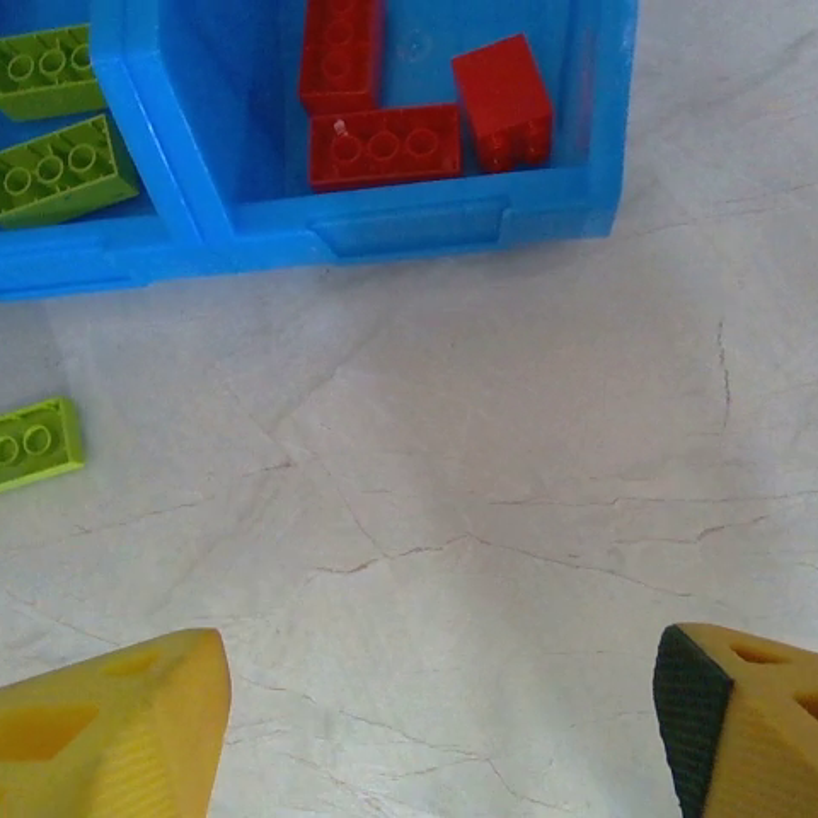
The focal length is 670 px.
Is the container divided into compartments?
Yes, it has a divider.

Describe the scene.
A gripper with two yellow fingers is open above a pale, marble-like surface with thin cracks or veins. Toy bricks sit in a divided blue container, sorted by colour into its compartments. One more brick lies outside on the surface.

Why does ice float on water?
Ice is less dense than liquid water because its molecules are spaced farther apart.

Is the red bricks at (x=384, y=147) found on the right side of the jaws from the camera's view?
no

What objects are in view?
Blue container, red and green toy bricks, yellow gripper fingers

